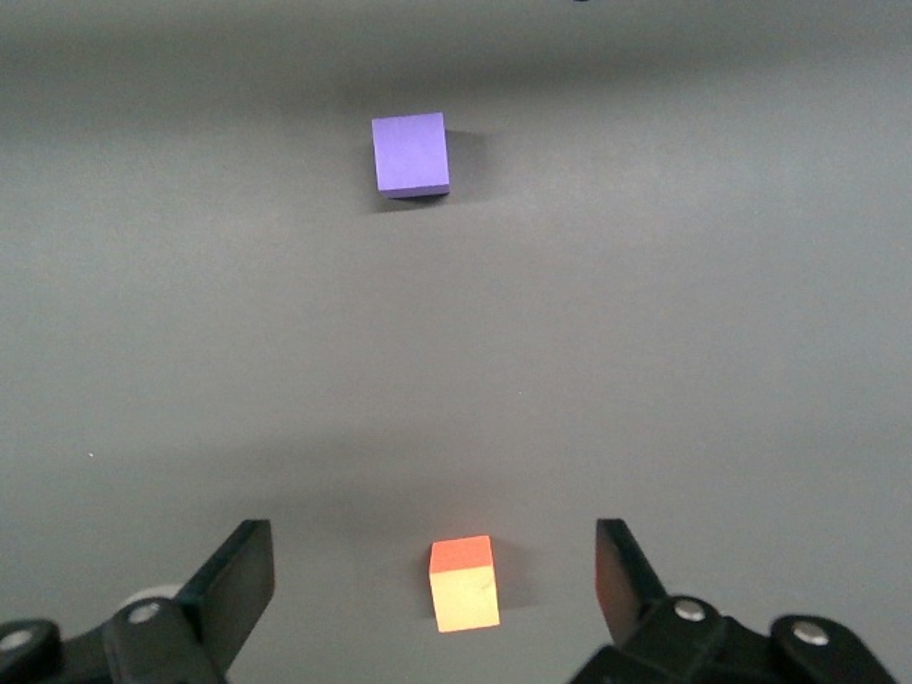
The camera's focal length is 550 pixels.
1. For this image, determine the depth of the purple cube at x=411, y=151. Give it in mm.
469 mm
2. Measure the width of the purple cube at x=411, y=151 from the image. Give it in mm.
62 mm
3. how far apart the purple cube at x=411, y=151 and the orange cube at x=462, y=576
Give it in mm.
393 mm
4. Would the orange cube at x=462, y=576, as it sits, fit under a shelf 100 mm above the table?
yes
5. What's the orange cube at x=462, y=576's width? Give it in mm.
60 mm
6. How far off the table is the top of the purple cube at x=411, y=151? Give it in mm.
61 mm
